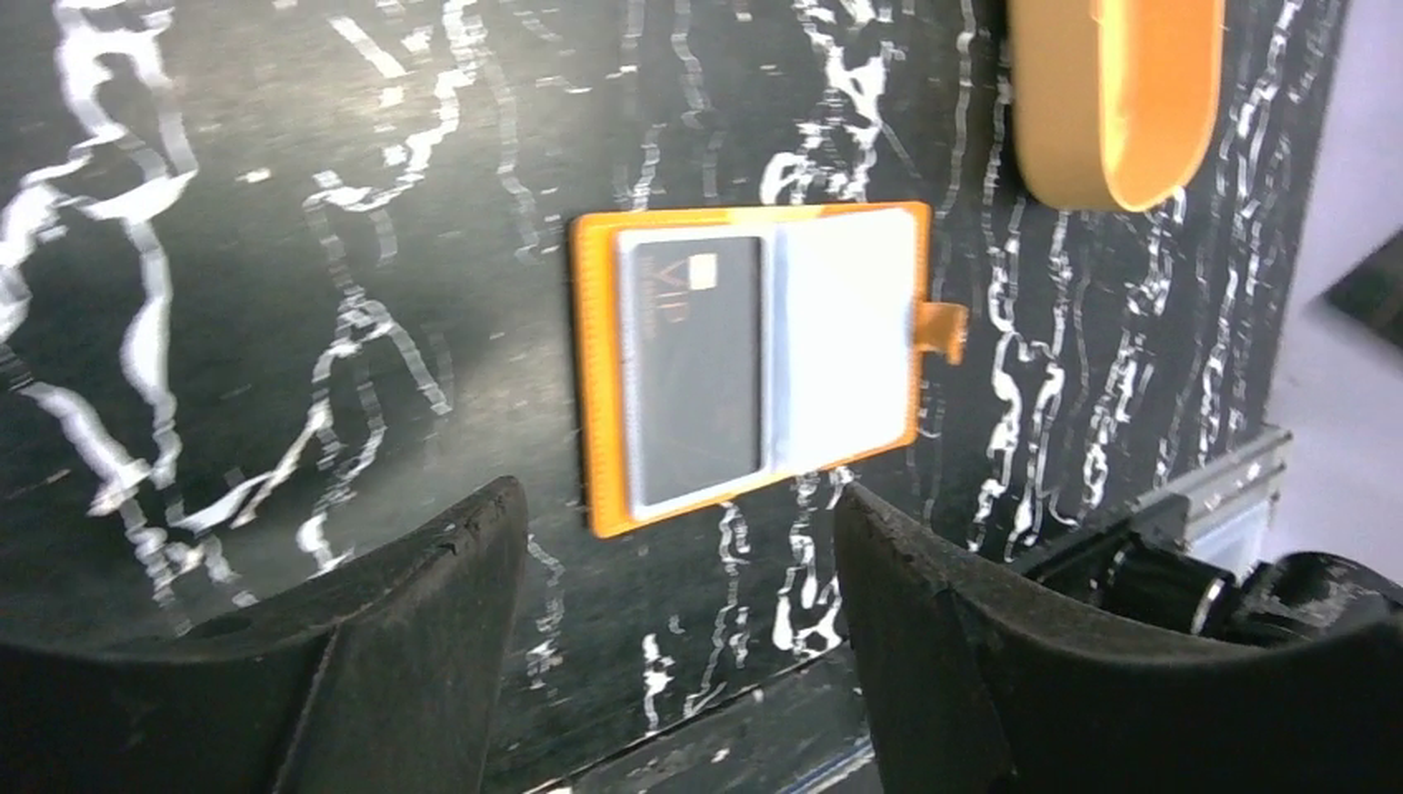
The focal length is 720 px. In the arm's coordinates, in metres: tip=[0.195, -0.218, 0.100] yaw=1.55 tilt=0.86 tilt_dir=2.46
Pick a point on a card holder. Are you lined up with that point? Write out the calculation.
Card holder: at (756, 323)
Spot straight below the gripper: (519, 408)
Gap right in the image ≈ 0.084 m
Gap up in the image ≈ 0.022 m
Image right, in the arm's axes = (cos(yaw), sin(yaw)) = (cos(1.55), sin(1.55)) = (0.021, 1.000)
Image up, in the arm's axes = (-sin(yaw), cos(yaw)) = (-1.000, 0.021)
Move = gap right × image right + gap up × image up = 0.084 × (0.021, 1.000) + 0.022 × (-1.000, 0.021) = (-0.020, 0.084) m
Goal = tip + move = (0.195, -0.218) + (-0.020, 0.084) = (0.175, -0.134) m
Distance to move = √((-0.020)² + 0.084²) = 0.086 m
Lined up (within 0.02 m)? 0.086 ≥ 0.02, so no
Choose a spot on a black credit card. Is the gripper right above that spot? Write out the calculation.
Black credit card: at (694, 280)
Spot straight below the gripper: (519, 408)
Gap right in the image ≈ 0.056 m
Gap up in the image ≈ 0.037 m
Image right, in the arm's axes = (cos(yaw), sin(yaw)) = (cos(1.55), sin(1.55)) = (0.021, 1.000)
Image up, in the arm's axes = (-sin(yaw), cos(yaw)) = (-1.000, 0.021)
Move = gap right × image right + gap up × image up = 0.056 × (0.021, 1.000) + 0.037 × (-1.000, 0.021) = (-0.036, 0.057) m
Goal = tip + move = (0.195, -0.218) + (-0.036, 0.057) = (0.159, -0.161) m
Distance to move = √((-0.036)² + 0.057²) = 0.067 m
Lined up (within 0.02 m)? 0.067 ≥ 0.02, so no
